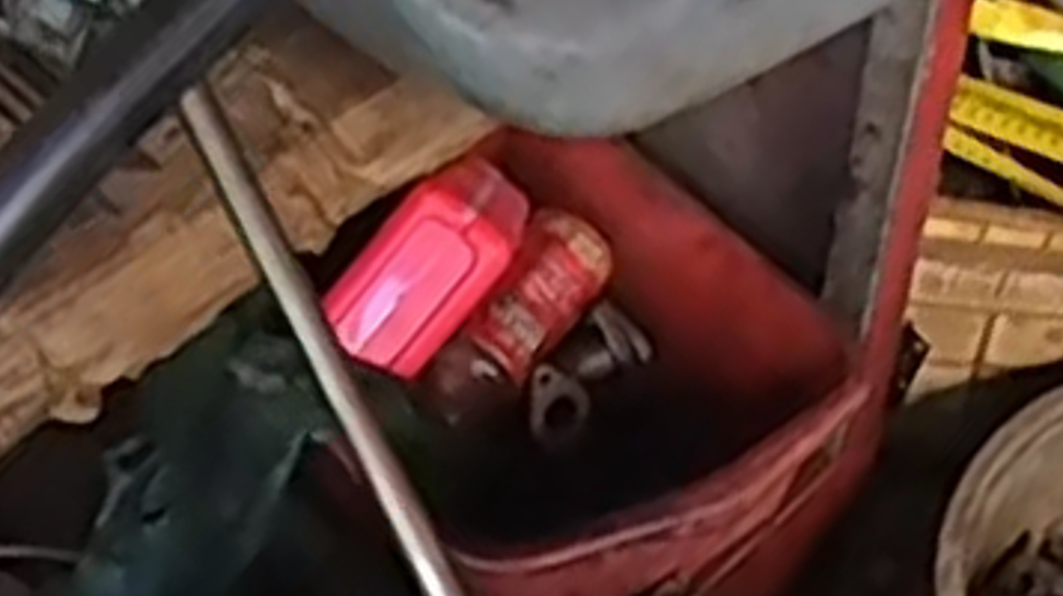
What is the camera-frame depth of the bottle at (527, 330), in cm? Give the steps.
Opposite edges: (588, 224), (451, 424)
Actual size parallel to the image plane ≈ 12.9 cm
Apparent size = sqrt((588 - 451)^2 + (424 - 224)^2) = 242 px
Focal length ≈ 1890 px
Distance = focal length * actual size / apparent size = 1890 * 12.9 / 242 = 100.7 cm
